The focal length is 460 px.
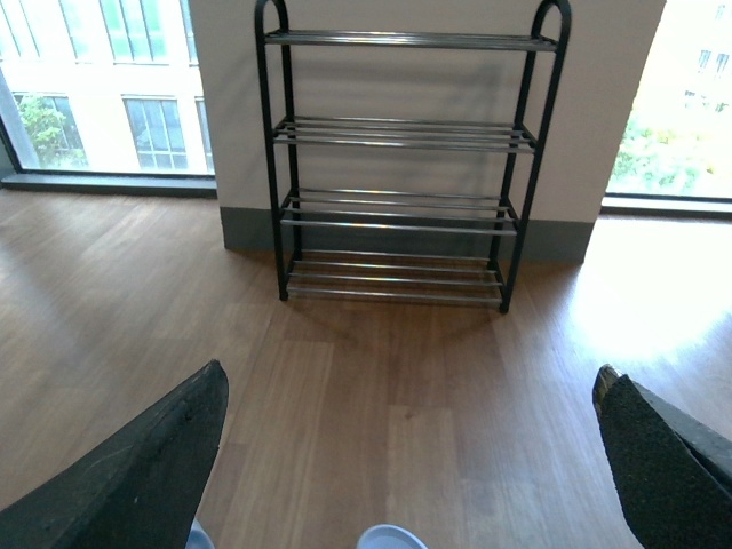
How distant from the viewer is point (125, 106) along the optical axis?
156.8 cm

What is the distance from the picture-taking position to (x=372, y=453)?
2.245 feet

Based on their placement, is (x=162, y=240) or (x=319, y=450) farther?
(x=162, y=240)

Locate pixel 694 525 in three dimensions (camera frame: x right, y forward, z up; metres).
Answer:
(0.052, 0.072, -0.039)

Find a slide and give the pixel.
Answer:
(389,538)

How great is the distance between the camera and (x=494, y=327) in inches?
36.91

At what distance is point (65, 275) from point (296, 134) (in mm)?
704

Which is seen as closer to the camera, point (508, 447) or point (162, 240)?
point (508, 447)

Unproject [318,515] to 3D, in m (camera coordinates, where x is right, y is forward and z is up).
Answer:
(-0.062, 0.603, -0.311)

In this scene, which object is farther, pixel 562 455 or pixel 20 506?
pixel 562 455

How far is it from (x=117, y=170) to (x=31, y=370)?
108.9 centimetres

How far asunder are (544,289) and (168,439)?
42.62 inches

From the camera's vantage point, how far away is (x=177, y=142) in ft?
5.30

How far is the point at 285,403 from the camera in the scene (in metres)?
0.76

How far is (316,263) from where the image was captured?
3.690 feet

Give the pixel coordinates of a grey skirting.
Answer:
(240, 228)

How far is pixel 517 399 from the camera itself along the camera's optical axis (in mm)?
772

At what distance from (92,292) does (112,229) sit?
0.38 metres

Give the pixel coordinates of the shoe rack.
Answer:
(406,172)

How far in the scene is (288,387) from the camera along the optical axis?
0.79 m
